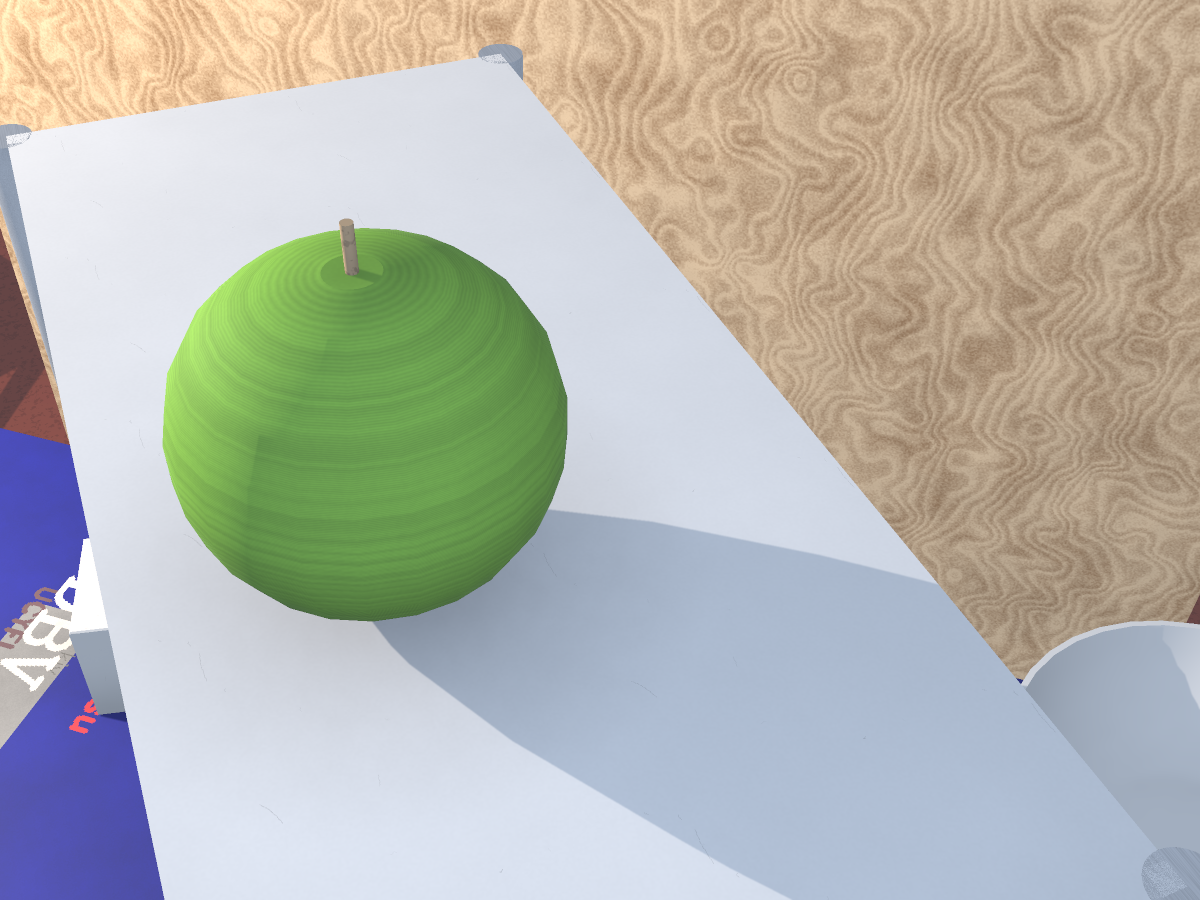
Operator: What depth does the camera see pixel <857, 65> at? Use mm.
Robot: 873 mm
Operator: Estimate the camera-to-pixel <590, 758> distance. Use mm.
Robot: 248 mm
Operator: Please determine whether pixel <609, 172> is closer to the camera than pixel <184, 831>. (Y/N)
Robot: N
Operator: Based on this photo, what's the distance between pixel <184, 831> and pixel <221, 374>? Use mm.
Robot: 80 mm
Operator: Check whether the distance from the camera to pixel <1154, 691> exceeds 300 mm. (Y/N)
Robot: Y
